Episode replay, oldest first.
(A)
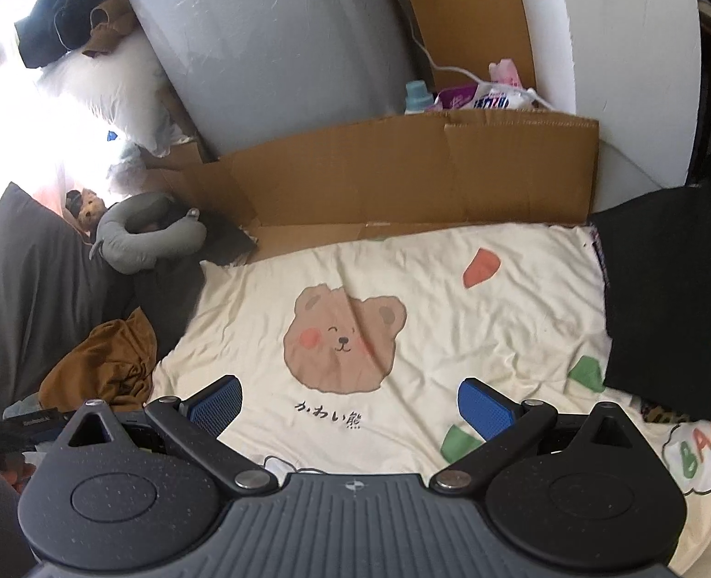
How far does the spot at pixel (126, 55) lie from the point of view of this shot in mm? 533 mm.
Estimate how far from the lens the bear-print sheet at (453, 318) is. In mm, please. 497 mm.
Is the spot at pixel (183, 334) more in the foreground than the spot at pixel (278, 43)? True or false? False.
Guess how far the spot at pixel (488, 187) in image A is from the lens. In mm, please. 548 mm.
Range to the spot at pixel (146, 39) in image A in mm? 545 mm.
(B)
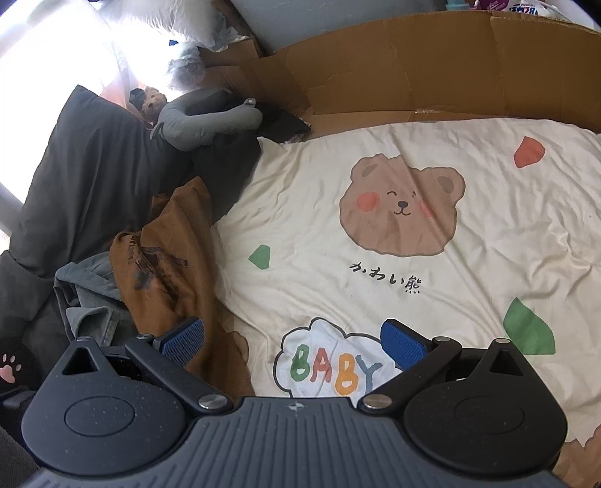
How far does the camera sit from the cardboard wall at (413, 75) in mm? 474 mm.
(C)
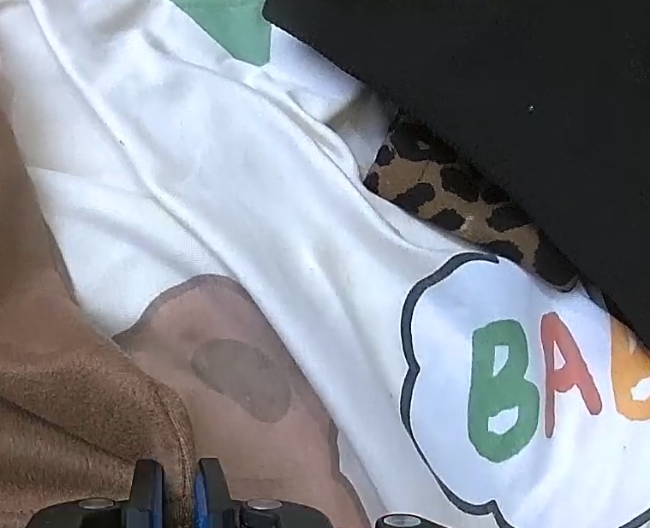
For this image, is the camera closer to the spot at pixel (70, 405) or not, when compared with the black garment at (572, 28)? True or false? True.
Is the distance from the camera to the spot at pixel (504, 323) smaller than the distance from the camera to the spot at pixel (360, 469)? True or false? False.
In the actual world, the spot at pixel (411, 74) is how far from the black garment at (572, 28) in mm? 67 mm.
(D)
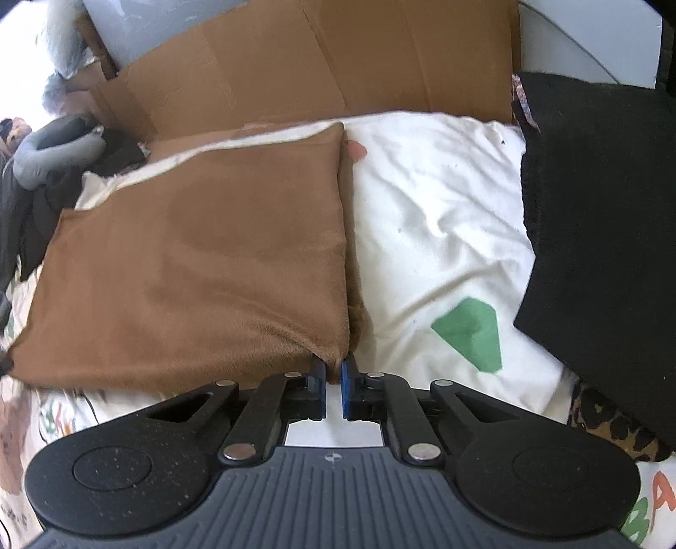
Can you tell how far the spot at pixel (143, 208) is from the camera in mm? 393 mm.
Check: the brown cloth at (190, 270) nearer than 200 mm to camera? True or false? False.
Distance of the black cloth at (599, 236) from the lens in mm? 117 mm.
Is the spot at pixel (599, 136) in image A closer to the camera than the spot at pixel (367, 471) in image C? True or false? False.
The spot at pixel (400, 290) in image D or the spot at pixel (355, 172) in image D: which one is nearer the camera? The spot at pixel (400, 290) in image D.
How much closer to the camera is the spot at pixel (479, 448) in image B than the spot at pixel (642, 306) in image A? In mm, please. 276 mm.
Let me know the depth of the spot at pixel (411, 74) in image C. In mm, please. 233 mm.
